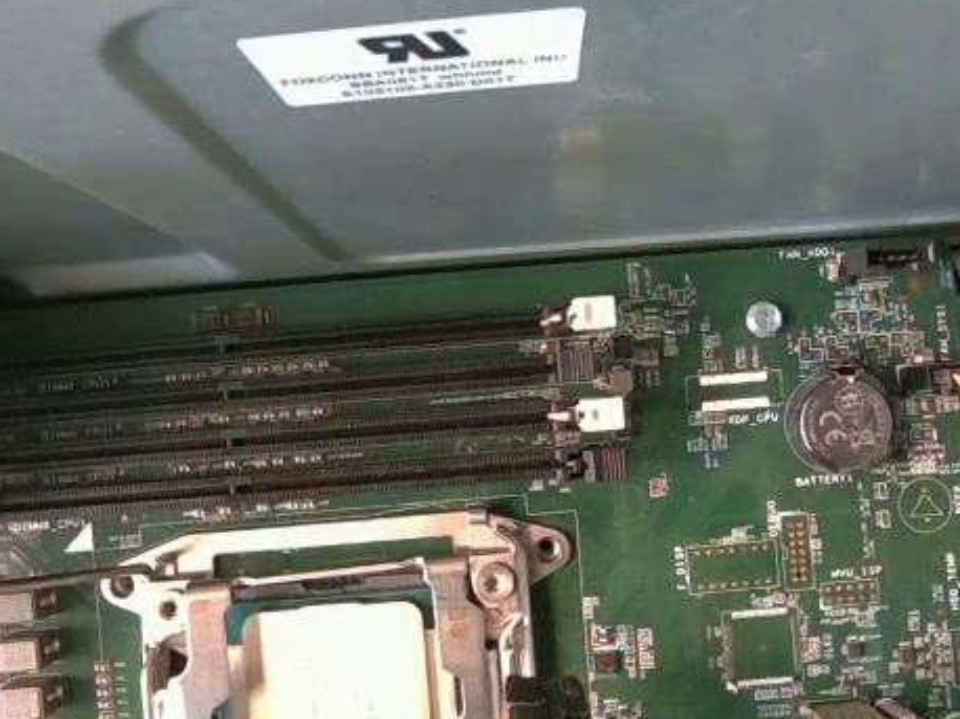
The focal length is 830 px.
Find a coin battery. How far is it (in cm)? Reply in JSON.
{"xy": [837, 420], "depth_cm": 17.8}
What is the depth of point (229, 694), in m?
0.170
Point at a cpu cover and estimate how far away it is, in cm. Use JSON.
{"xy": [206, 676], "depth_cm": 16.7}
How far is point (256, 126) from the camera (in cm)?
9.1
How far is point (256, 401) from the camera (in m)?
0.181
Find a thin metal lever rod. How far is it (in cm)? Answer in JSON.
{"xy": [36, 583], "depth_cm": 17.1}
